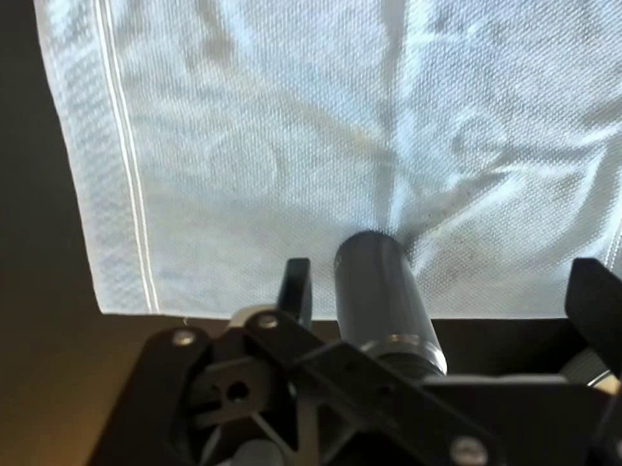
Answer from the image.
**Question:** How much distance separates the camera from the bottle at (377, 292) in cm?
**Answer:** 43.2

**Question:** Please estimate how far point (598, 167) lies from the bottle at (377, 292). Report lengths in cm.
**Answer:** 30.3

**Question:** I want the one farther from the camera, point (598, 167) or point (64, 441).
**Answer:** point (64, 441)

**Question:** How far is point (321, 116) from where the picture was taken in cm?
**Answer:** 48.1

